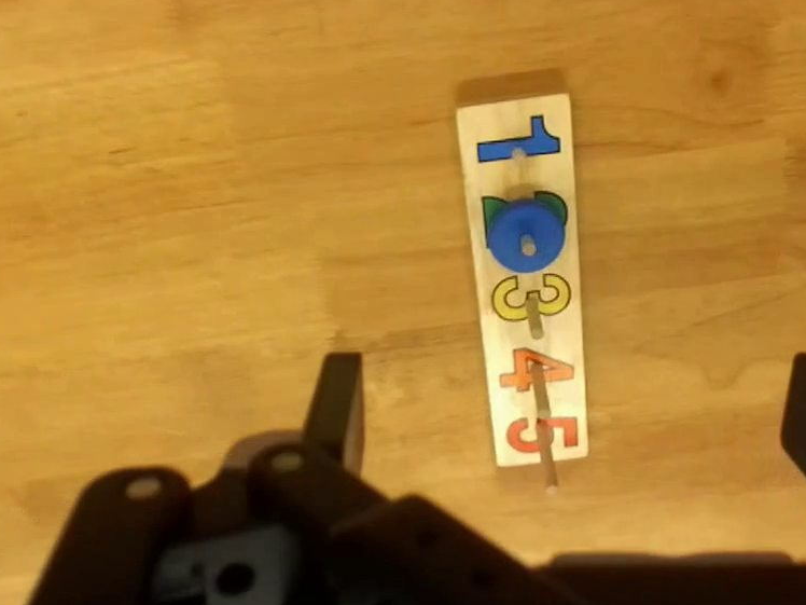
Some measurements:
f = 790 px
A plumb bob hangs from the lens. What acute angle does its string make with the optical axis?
Approx. 28°

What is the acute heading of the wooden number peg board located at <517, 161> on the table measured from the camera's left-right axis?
Approx. 82°

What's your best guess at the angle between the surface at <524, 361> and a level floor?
Approx. 3°

